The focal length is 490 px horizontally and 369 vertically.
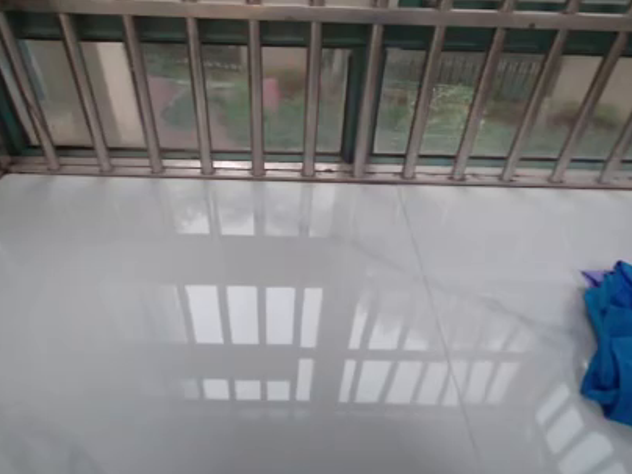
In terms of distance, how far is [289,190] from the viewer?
1019mm

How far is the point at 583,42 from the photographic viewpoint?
733 mm

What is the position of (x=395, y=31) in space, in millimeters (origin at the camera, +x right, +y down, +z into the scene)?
(132, -448, 727)

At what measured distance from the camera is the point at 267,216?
3.606ft

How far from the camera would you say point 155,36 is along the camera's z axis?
2.468ft

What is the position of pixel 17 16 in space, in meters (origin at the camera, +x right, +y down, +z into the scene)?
(-0.514, -0.491, 0.741)

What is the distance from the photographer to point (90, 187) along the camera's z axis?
986 mm

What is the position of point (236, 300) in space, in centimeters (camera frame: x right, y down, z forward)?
(-21.3, 21.0, 139.4)

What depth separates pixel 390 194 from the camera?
1037 millimetres

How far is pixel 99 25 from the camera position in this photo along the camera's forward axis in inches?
29.20

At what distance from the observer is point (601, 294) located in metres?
0.685

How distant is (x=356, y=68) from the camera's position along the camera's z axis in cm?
81.6
